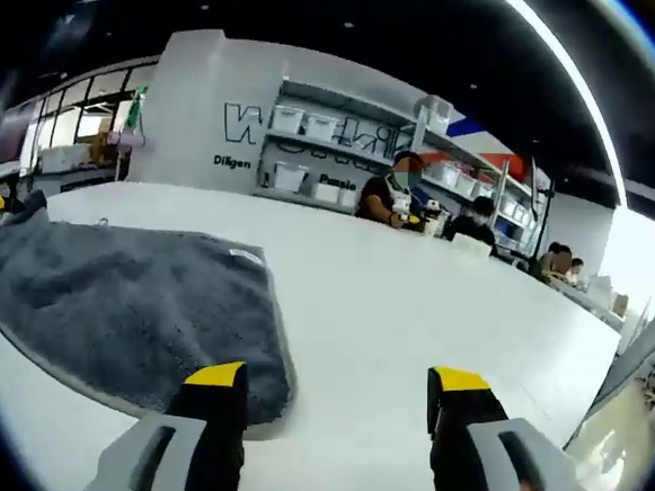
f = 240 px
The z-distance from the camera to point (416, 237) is 42.1 inches.
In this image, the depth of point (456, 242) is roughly 41.7 inches.
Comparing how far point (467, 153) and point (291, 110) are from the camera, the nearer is point (291, 110).
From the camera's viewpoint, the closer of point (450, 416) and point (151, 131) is point (450, 416).
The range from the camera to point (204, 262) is 11.1 inches.
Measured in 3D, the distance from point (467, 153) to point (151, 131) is 153.0 inches.
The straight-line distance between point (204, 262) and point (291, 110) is 82.2 inches.
